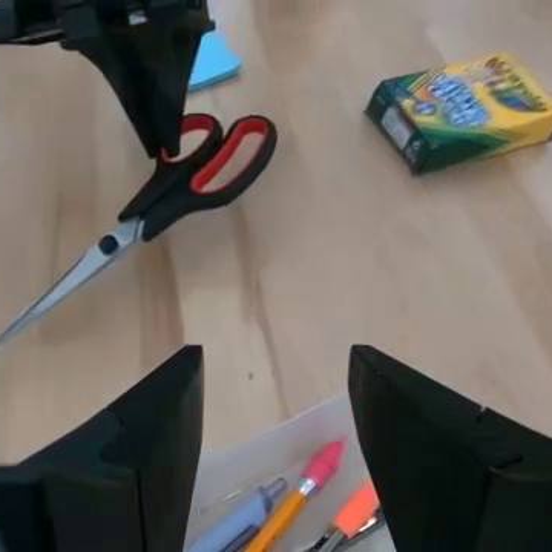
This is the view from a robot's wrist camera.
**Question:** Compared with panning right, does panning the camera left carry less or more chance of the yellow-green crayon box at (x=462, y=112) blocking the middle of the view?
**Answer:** less

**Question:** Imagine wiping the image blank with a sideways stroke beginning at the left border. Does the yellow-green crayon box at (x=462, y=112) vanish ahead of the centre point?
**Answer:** no

